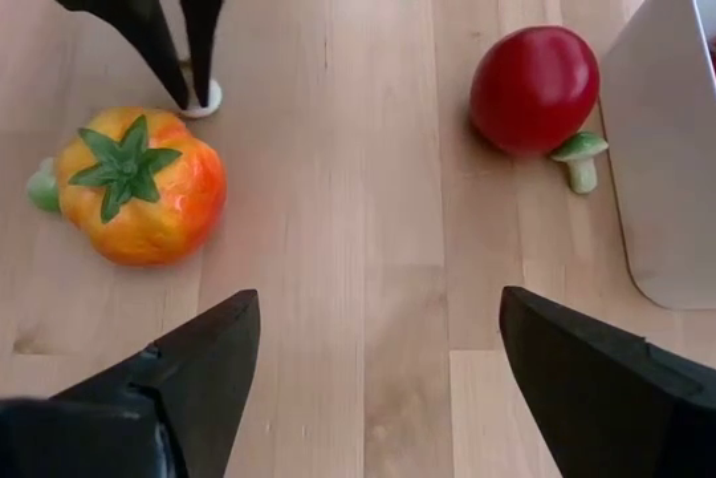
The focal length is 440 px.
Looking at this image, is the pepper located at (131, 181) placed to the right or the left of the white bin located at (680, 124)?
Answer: Left
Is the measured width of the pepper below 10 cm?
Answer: Yep
